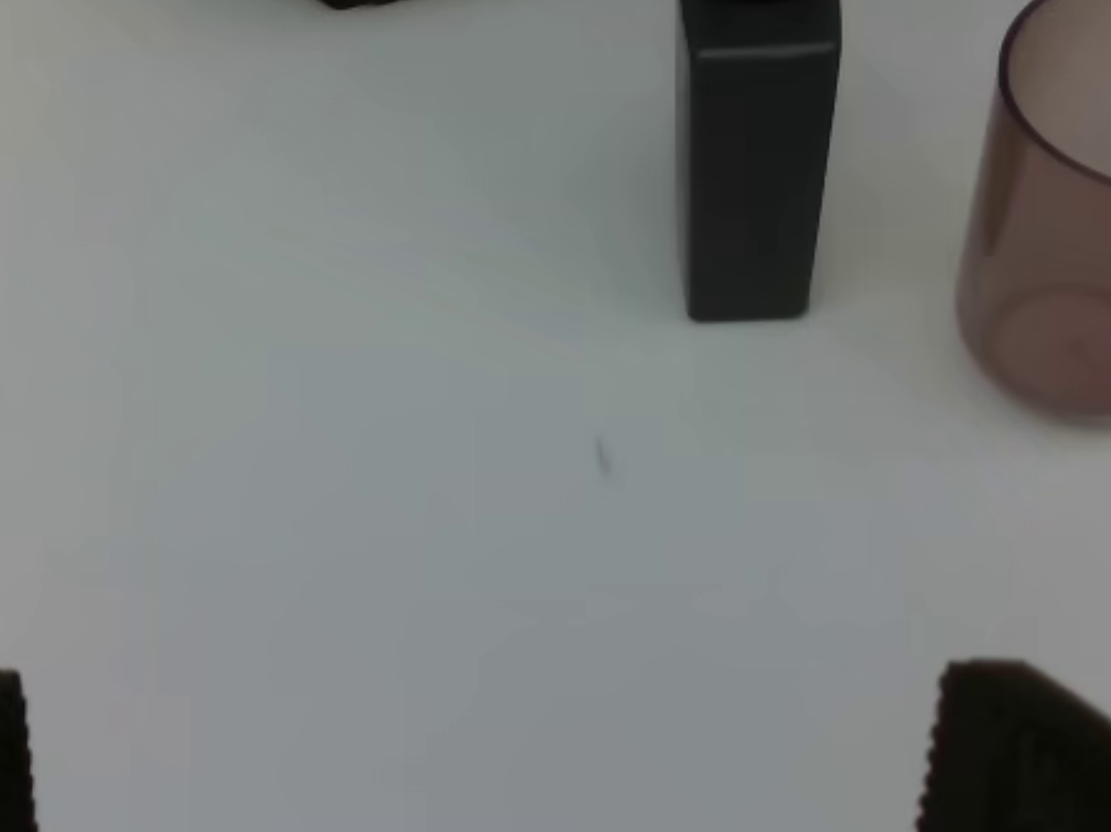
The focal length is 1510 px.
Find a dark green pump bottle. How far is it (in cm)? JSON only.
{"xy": [763, 113], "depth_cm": 35.6}
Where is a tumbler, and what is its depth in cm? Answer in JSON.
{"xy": [1097, 198], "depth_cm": 31.6}
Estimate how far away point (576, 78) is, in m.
0.487
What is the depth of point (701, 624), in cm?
37.5
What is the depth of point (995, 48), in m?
0.476
